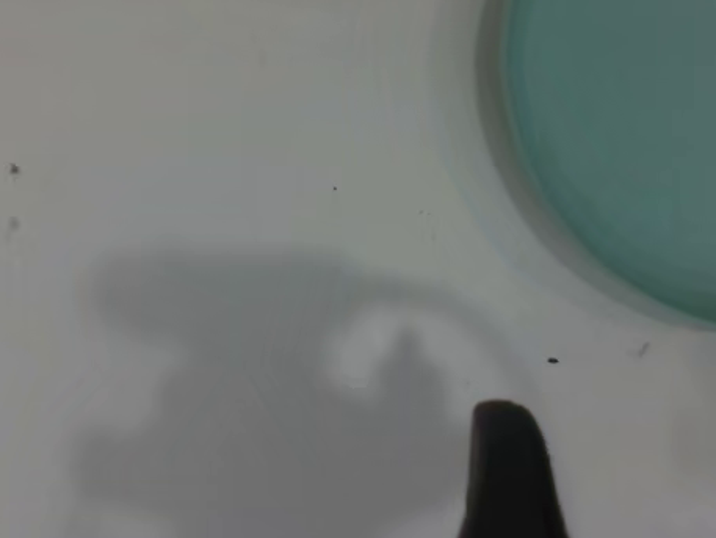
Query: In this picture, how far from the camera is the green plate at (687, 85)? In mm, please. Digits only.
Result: 381
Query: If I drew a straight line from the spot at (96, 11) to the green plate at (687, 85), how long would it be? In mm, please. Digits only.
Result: 232
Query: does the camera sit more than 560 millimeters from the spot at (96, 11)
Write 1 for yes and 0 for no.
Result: 0
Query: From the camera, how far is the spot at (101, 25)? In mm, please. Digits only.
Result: 367
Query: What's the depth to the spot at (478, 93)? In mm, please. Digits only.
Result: 376
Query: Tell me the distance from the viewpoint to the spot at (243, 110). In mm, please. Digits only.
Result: 369
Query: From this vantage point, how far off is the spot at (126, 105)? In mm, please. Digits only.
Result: 366
